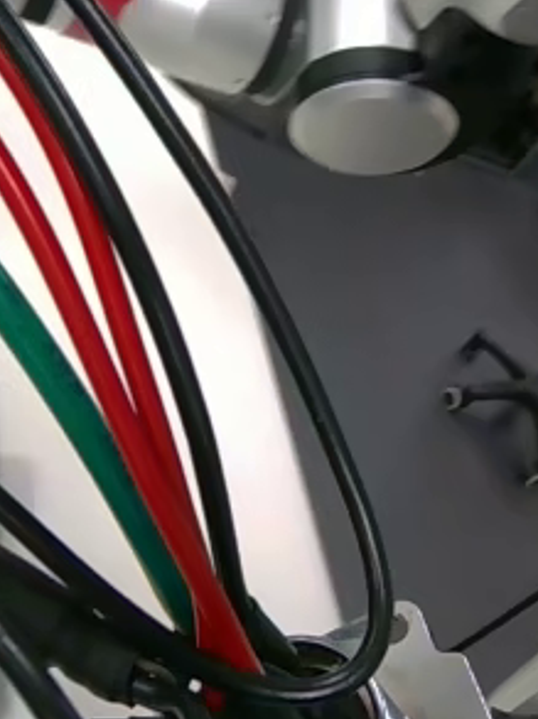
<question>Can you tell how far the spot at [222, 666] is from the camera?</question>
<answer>Approximately 0.09 metres</answer>
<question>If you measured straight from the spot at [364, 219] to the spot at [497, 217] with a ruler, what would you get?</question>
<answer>Approximately 0.61 metres</answer>
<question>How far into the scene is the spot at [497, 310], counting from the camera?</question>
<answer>Approximately 2.51 metres</answer>
